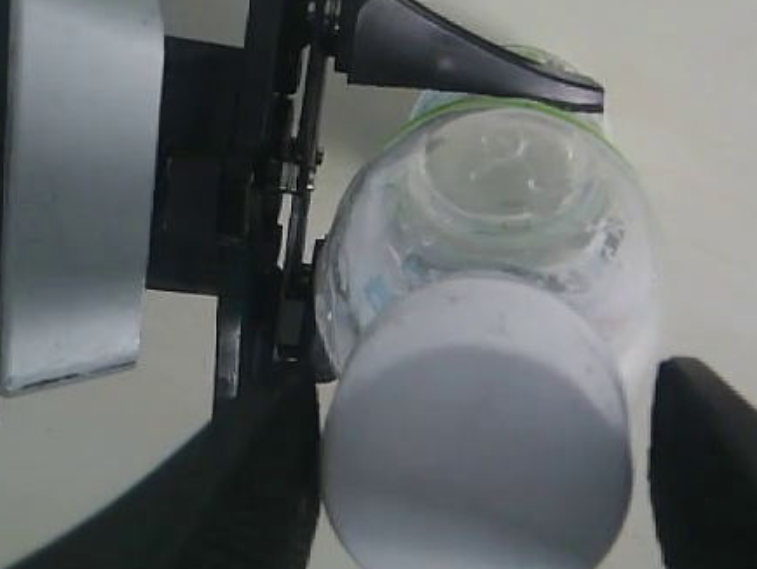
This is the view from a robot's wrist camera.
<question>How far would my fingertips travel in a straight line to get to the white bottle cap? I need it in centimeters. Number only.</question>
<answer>1.6</answer>
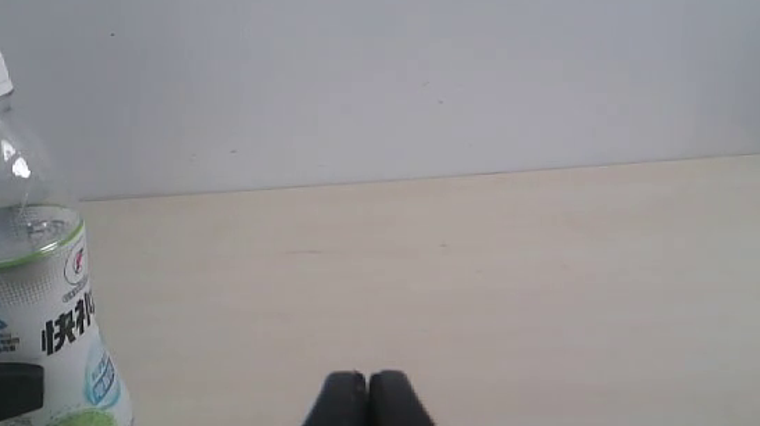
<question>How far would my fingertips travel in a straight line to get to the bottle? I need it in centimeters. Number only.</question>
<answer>23.8</answer>
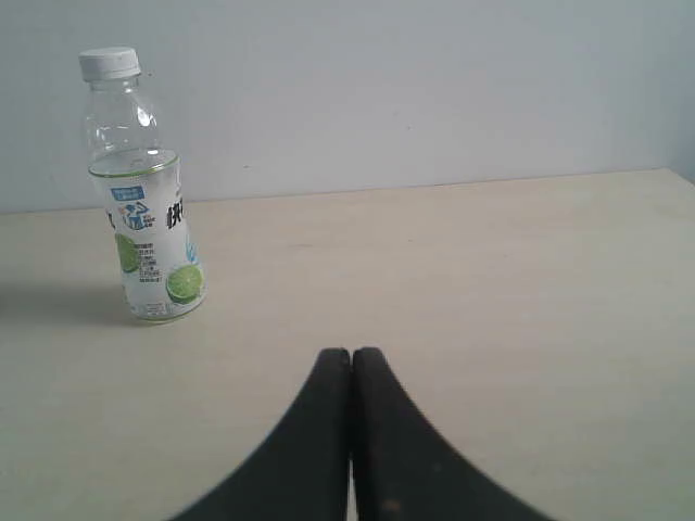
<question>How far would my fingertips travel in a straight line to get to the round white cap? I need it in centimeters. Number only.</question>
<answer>34.1</answer>
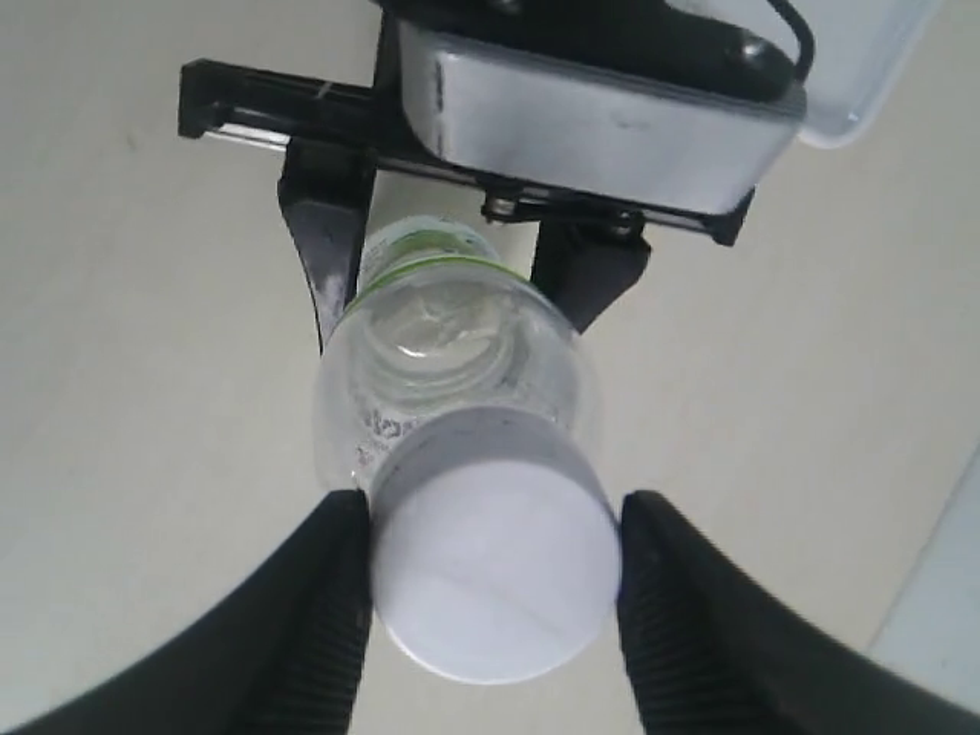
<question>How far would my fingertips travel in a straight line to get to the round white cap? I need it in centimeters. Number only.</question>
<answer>2.1</answer>
